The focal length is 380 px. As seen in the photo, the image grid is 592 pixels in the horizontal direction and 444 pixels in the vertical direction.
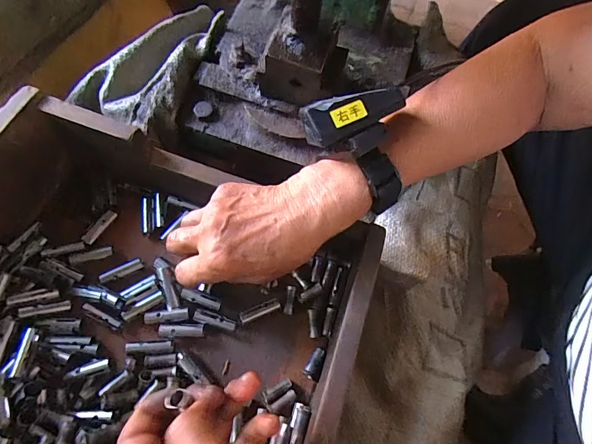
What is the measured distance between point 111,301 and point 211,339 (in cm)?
9.0

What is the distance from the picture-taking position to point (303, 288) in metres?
0.350

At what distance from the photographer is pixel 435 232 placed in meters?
0.384

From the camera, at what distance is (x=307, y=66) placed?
12.56 inches

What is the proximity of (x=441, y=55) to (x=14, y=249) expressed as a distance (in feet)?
1.572

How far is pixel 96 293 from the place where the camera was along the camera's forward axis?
0.323 meters

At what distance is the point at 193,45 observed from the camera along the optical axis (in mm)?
397

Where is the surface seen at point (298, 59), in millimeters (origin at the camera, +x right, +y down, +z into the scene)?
(2, -137, 318)

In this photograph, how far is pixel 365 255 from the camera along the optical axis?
12.70 inches

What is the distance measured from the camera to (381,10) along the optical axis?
39.8 centimetres

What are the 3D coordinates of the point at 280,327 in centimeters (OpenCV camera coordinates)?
(-1.4, 9.5, 33.9)

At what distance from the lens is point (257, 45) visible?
404mm

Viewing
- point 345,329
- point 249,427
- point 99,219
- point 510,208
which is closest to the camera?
point 249,427

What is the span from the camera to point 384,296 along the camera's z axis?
363 millimetres

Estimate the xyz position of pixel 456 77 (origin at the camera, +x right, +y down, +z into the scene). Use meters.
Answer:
(0.126, -0.114, 0.297)

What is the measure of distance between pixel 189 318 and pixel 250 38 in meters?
0.297

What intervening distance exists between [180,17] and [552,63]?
1.157 ft

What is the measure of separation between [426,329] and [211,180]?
0.788 ft

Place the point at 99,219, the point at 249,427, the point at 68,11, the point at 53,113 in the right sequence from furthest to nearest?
the point at 68,11, the point at 99,219, the point at 53,113, the point at 249,427

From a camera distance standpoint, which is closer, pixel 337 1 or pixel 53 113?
pixel 53 113

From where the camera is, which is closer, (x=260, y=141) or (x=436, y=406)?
(x=436, y=406)

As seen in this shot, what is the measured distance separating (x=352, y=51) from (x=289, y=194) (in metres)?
0.226

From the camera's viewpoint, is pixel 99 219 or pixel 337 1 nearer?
pixel 99 219
